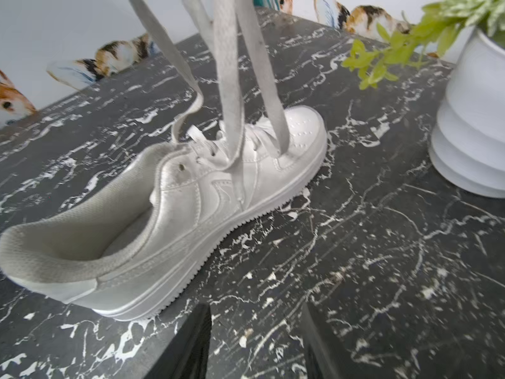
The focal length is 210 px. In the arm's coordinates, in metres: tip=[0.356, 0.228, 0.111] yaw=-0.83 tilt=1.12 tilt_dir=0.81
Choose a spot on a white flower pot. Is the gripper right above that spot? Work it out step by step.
White flower pot: at (498, 138)
Going straight down, the gripper lands at: (271, 336)
Error right in the image ≈ 0.178 m
Error up in the image ≈ 0.108 m
Image right, in the arm's axes = (cos(yaw), sin(yaw)) = (cos(-0.83), sin(-0.83)) = (0.675, -0.738)
Image up, in the arm's axes = (-sin(yaw), cos(yaw)) = (0.738, 0.675)
Move = error right · image right + error up · image up = 0.178 · (0.675, -0.738) + 0.108 · (0.738, 0.675) = (0.200, -0.058) m
New position = tip + move = (0.356, 0.228) + (0.200, -0.058) = (0.556, 0.170) m
Length of the move = √(0.200² + (-0.058)²) = 0.208 m
Lined up (within 0.02 m)? 0.208 ≥ 0.02, so no
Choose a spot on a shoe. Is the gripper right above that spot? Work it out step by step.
Shoe: at (117, 254)
Going straight down, the gripper lands at: (271, 336)
Error right in the image ≈ -0.093 m
Error up in the image ≈ 0.035 m
Image right, in the arm's axes = (cos(yaw), sin(yaw)) = (cos(-0.83), sin(-0.83)) = (0.675, -0.738)
Image up, in the arm's axes = (-sin(yaw), cos(yaw)) = (0.738, 0.675)
Move = error right · image right + error up · image up = -0.093 · (0.675, -0.738) + 0.035 · (0.738, 0.675) = (-0.037, 0.092) m
New position = tip + move = (0.356, 0.228) + (-0.037, 0.092) = (0.319, 0.320) m
Length of the move = √((-0.037)² + 0.092²) = 0.099 m
Lined up (within 0.02 m)? 0.099 ≥ 0.02, so no
